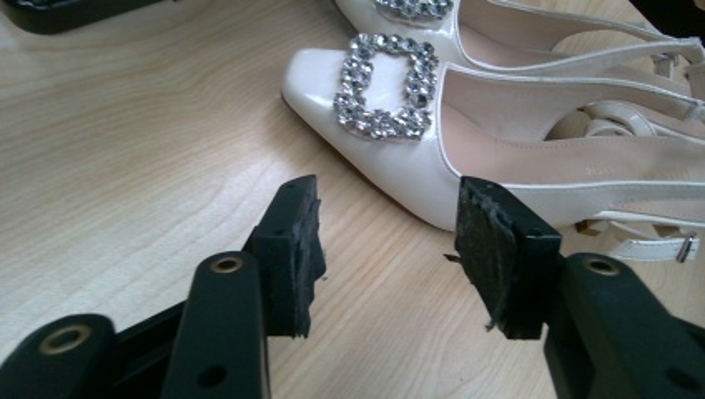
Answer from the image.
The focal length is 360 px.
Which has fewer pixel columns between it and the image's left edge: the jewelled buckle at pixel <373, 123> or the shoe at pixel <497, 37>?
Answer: the jewelled buckle
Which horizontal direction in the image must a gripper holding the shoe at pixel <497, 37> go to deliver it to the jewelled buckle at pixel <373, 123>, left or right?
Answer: left
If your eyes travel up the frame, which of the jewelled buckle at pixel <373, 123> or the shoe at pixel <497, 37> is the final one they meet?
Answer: the shoe
